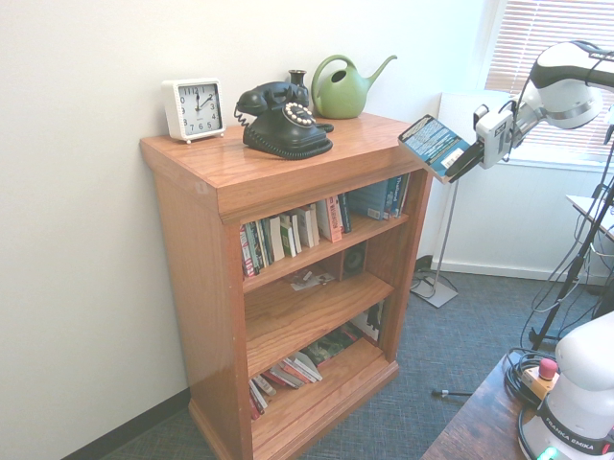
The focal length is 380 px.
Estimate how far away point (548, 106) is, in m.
0.813
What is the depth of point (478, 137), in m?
0.893
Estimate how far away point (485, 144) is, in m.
0.878
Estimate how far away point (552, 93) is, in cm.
77.7
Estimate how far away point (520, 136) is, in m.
0.889
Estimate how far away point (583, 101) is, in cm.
77.4
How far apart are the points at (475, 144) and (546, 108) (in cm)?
15.3
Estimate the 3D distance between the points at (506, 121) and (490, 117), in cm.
4.7
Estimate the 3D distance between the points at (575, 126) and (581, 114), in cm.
3.1
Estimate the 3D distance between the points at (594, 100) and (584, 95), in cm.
3.2
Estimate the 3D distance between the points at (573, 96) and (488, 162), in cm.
22.7
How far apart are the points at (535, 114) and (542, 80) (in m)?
0.119
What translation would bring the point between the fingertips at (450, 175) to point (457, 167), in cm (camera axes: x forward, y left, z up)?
-2.0, -0.8, 1.8
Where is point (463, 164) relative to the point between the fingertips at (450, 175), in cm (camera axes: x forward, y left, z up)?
-2.7, -2.1, 2.3
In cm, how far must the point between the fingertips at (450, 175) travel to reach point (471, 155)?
6.5
